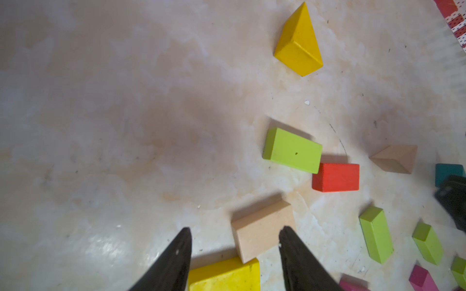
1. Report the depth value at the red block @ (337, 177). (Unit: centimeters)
Around 18 cm.
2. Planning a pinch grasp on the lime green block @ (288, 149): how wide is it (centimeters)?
Probably around 3 cm.
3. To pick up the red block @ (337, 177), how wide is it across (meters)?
I'd say 0.03 m.
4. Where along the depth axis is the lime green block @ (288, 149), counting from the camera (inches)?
Around 6 in.
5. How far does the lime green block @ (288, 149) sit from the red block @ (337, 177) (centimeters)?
Around 7 cm, point to point.
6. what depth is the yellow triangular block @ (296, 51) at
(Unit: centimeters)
Somewhere near 15 cm.
